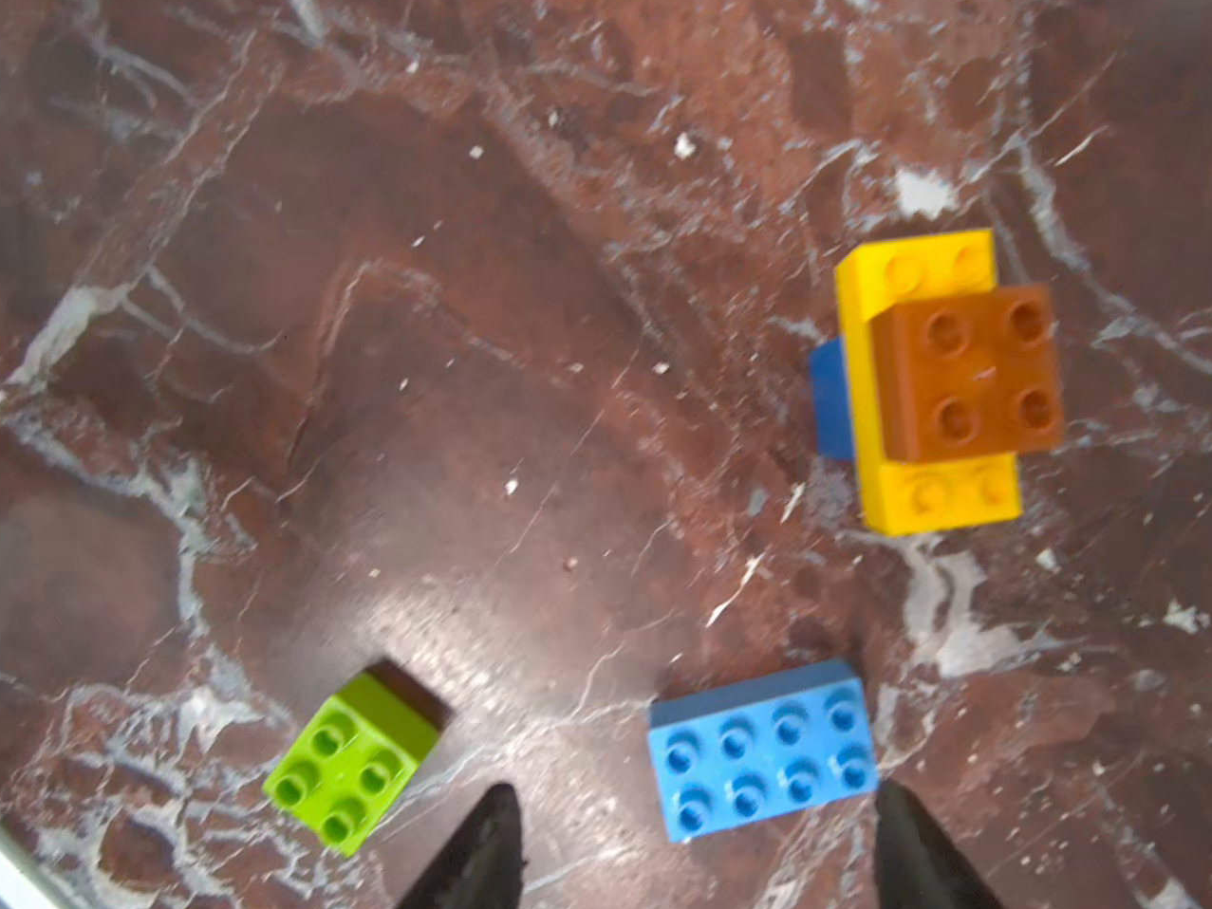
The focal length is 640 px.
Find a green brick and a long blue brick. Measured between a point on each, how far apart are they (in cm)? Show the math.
Green brick: pixel (344, 771), depth: about 18.2 cm
Long blue brick: pixel (761, 748), depth: about 18.7 cm
Difference across the image: about 11.9 cm
Depth difference = 18.7 - 18.2 = 0.5 cm
Total distance = sqrt(difference across the image^2 + depth difference^2) = sqrt(11.9^2 + 0.5^2) = 11.9 cm
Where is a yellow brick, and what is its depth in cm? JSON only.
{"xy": [914, 495], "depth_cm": 14.8}
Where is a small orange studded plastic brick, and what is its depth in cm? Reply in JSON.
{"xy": [964, 353], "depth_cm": 12.9}
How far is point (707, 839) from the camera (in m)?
0.206
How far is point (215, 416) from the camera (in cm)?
19.7
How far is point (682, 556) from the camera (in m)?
0.205
